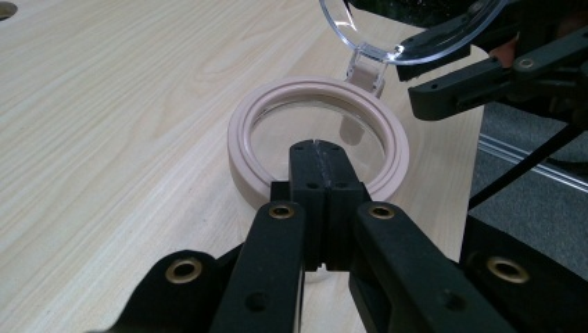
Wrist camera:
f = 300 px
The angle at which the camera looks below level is 54 degrees.
